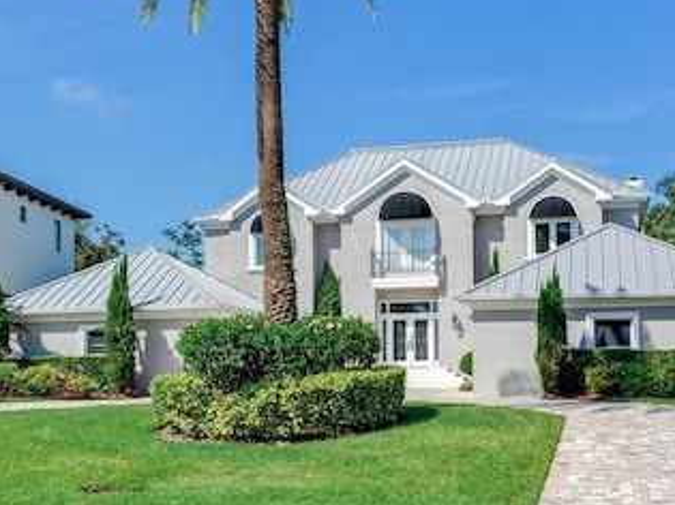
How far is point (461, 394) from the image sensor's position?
3281 cm

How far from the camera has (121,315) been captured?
110 feet

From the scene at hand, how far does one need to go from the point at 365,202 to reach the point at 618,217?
891cm

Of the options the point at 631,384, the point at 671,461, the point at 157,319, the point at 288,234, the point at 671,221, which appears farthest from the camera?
the point at 671,221

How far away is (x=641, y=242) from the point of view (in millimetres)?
33145

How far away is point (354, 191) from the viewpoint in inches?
1731

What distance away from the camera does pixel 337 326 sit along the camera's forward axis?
63.5 feet

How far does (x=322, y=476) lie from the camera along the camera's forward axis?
49.5 ft

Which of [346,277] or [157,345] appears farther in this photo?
[346,277]

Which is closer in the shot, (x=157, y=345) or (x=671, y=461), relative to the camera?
(x=671, y=461)

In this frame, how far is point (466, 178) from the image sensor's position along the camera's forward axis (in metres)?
44.5

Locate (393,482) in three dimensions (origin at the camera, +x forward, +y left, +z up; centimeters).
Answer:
(1442, -67, -281)

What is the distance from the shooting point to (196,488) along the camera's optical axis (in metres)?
14.3

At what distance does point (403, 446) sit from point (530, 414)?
584 cm

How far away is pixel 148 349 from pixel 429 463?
20932mm

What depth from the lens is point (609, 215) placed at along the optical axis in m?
41.7

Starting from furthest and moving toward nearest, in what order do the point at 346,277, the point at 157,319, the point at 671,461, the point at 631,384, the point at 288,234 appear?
the point at 346,277 > the point at 157,319 > the point at 631,384 > the point at 288,234 > the point at 671,461

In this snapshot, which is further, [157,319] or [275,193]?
[157,319]

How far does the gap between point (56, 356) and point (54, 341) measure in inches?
52.2

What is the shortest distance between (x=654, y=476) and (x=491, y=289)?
577 inches

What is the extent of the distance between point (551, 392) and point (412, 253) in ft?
45.1

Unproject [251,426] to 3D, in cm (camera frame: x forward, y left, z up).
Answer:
(1814, 133, -271)

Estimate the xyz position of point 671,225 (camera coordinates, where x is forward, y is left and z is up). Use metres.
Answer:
(65.28, -18.30, 1.49)
